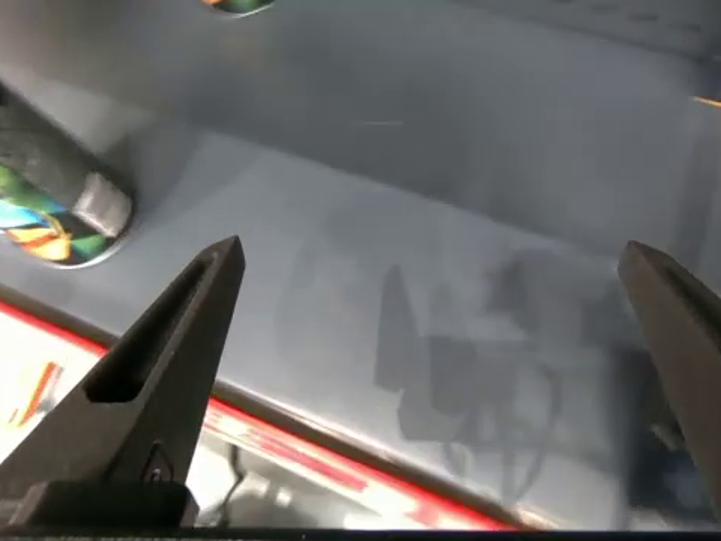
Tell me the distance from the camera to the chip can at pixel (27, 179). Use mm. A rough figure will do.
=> 246
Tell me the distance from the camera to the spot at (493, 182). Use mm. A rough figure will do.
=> 317
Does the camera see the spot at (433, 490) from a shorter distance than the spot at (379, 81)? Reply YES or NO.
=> YES
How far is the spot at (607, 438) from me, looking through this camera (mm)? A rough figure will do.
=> 256
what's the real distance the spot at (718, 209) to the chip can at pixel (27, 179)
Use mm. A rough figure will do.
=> 390
